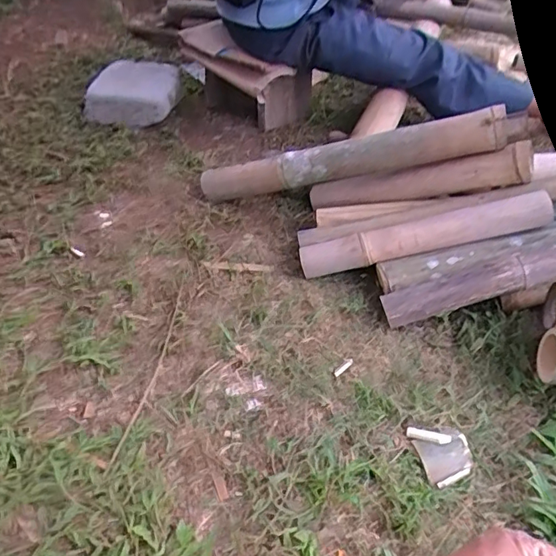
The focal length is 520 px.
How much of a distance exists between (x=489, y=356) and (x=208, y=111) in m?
0.922

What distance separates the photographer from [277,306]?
0.846m

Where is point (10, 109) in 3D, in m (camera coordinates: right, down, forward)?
(-0.678, -0.427, 1.313)

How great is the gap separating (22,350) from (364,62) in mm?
926

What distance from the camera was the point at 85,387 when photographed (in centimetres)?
72.3

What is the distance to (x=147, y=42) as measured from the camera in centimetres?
171.8

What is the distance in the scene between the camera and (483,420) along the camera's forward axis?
705 millimetres

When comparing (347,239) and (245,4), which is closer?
(347,239)

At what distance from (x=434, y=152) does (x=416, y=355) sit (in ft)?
1.125

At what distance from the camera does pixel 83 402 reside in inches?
27.90

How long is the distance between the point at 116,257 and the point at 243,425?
0.405m

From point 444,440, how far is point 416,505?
0.101 metres

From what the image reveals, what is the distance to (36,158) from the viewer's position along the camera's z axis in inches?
44.61

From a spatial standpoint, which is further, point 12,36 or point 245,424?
point 12,36

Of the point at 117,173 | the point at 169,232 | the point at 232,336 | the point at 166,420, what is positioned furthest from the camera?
the point at 117,173

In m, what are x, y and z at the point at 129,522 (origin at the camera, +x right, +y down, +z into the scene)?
(-0.169, 0.277, 0.585)

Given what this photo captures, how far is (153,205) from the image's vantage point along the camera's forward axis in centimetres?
105.4

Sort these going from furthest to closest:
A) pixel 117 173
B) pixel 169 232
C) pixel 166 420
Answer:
pixel 117 173 > pixel 169 232 > pixel 166 420

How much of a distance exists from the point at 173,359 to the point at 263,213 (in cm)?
39.7

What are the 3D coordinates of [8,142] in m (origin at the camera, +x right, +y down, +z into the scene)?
(-0.597, -0.301, 1.148)

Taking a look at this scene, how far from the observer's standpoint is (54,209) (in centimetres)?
99.7

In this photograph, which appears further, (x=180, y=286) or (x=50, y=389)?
(x=180, y=286)

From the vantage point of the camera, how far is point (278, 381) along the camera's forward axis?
2.449 ft
